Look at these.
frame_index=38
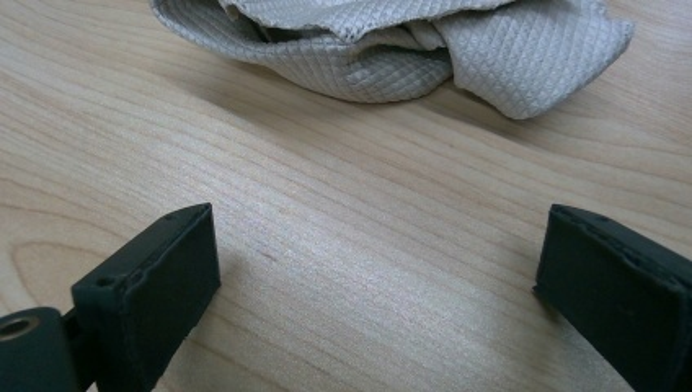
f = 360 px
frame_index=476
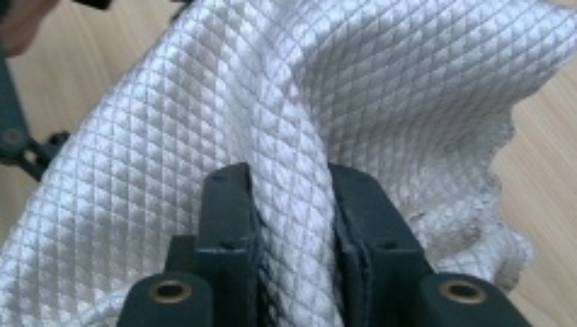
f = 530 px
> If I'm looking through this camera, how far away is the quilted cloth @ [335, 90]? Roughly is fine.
about 9 centimeters
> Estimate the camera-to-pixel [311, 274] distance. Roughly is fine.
about 8 centimeters
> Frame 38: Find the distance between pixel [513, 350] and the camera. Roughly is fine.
about 9 centimeters
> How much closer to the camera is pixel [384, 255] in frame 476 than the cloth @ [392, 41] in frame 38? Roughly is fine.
3 centimeters
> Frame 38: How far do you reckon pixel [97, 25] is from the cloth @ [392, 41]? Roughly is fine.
about 13 centimeters
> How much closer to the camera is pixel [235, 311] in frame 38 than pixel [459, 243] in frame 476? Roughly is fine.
3 centimeters
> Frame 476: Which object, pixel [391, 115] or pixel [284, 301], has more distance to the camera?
pixel [391, 115]
